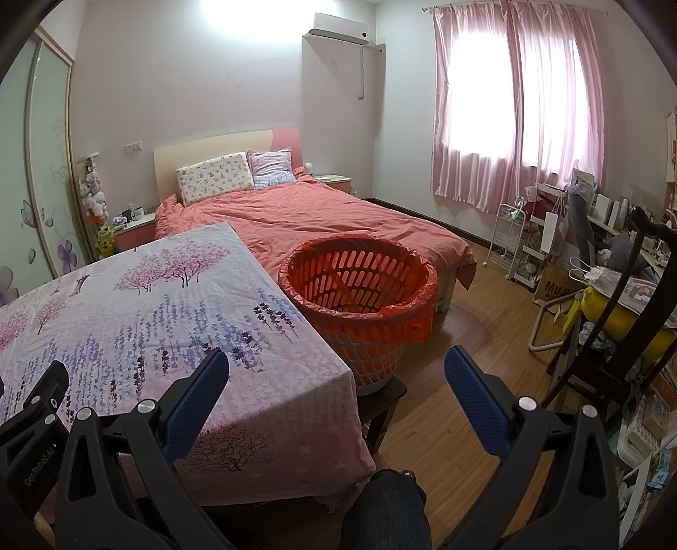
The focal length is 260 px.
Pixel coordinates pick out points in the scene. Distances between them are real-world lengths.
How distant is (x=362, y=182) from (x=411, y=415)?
2917 mm

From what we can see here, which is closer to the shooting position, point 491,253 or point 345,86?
point 491,253

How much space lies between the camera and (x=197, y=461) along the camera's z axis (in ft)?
0.567

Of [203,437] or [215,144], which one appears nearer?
[203,437]

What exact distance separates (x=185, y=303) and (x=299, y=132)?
104.11 inches

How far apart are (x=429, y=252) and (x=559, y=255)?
1.149 m

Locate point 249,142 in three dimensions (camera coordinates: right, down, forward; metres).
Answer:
(-0.834, -1.260, 2.150)

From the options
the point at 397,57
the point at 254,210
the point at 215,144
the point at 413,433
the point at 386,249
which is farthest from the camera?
the point at 397,57

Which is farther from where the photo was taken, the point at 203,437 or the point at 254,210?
the point at 254,210

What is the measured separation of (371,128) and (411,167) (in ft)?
2.539

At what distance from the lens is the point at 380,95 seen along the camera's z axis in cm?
268.0

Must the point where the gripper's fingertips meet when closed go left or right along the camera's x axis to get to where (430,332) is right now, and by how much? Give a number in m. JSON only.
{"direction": "right", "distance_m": 0.157}

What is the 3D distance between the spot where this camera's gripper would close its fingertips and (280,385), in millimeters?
139

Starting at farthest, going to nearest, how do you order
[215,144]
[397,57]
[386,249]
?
[397,57], [215,144], [386,249]

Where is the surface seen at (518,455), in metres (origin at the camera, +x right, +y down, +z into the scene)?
(0.046, 0.045, 0.042)

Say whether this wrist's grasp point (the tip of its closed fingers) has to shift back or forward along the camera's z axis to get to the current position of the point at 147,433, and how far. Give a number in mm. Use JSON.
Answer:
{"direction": "back", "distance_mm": 81}

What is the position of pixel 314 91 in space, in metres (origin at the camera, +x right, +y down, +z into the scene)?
(-0.257, -1.996, 2.316)

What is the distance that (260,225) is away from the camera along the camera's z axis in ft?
4.509

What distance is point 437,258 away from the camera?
3.627 ft

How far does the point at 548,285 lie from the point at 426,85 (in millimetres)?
2317

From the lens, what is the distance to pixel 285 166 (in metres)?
2.343

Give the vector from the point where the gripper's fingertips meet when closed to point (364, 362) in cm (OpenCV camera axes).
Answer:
(4.4, 10.8, 28.8)

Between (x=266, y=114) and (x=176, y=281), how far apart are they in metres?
2.444

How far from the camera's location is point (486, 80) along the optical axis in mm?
1573

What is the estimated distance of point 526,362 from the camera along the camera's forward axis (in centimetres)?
105.3

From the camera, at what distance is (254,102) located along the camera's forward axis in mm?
2050

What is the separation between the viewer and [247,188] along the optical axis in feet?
6.900
